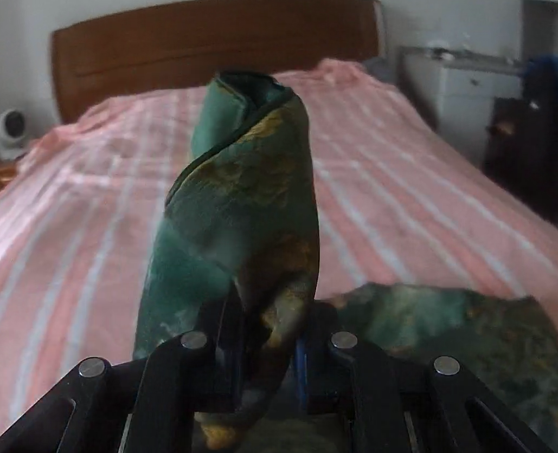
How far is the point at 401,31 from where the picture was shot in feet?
5.631

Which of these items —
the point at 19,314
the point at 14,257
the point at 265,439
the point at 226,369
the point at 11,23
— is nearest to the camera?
the point at 226,369

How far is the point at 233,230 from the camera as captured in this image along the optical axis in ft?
0.289

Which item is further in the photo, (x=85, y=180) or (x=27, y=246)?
(x=85, y=180)

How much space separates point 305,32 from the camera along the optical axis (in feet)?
5.001

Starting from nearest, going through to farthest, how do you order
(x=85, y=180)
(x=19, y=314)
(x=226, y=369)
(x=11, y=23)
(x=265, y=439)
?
(x=226, y=369), (x=265, y=439), (x=19, y=314), (x=85, y=180), (x=11, y=23)

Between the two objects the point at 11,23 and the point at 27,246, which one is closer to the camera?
the point at 27,246

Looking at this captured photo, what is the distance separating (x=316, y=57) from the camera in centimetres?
158.5

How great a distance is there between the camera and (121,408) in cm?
6.4

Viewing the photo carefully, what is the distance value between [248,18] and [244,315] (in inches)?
68.15

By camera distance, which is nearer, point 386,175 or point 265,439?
point 265,439

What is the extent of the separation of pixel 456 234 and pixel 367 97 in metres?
1.055

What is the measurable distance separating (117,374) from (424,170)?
0.999m

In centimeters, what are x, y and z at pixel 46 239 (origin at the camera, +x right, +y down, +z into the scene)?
(-53.1, 4.3, 63.4)

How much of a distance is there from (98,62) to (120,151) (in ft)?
2.409

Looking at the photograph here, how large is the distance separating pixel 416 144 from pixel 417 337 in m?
0.878

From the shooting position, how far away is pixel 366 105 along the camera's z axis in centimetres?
145.4

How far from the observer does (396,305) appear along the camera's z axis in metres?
0.474

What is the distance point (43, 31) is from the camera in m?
1.308

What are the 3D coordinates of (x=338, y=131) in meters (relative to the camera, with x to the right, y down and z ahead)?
(0.232, -0.366, 1.249)

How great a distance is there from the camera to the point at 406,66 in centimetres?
174.5

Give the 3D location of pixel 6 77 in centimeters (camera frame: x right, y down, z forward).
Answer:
(-166.7, -86.0, 138.1)

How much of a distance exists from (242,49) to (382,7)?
921 millimetres
